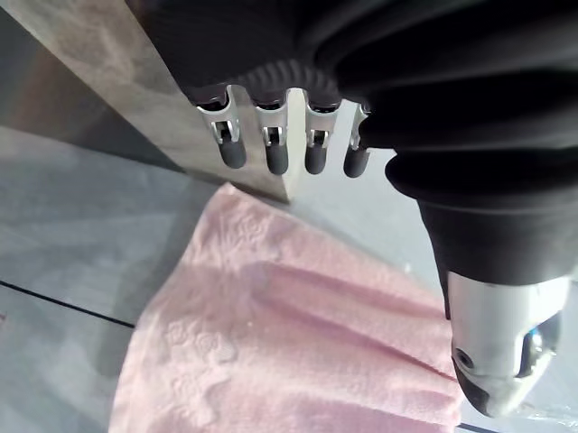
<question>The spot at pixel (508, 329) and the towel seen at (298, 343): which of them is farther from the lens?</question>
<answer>The towel seen at (298, 343).</answer>
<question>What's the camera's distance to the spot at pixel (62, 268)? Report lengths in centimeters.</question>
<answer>It's 37.0 centimeters away.</answer>
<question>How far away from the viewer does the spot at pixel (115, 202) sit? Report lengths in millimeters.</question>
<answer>About 386 millimeters from the camera.</answer>
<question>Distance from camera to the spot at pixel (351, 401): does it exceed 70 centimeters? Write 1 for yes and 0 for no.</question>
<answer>0</answer>
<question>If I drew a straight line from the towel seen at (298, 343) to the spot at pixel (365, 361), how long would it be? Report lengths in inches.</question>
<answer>2.7 inches</answer>
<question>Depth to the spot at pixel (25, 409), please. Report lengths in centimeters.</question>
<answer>Depth: 33.6 centimeters.</answer>
